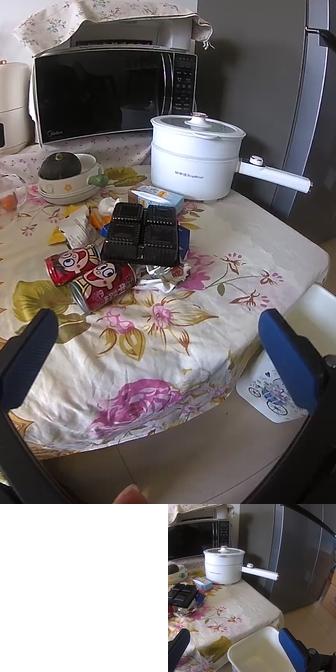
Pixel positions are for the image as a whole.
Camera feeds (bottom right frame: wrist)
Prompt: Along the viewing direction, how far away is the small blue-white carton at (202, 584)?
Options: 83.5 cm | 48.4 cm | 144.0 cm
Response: 48.4 cm

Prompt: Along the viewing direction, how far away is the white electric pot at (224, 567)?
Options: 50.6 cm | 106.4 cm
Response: 50.6 cm

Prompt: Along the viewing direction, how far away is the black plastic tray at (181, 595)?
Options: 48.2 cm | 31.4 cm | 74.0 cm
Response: 31.4 cm

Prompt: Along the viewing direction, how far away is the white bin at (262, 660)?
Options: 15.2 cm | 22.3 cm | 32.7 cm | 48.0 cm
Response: 48.0 cm

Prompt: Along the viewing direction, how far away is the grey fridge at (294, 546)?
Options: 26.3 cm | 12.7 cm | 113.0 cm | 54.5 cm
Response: 54.5 cm

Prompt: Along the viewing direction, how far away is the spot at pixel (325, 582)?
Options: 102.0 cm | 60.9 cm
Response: 102.0 cm

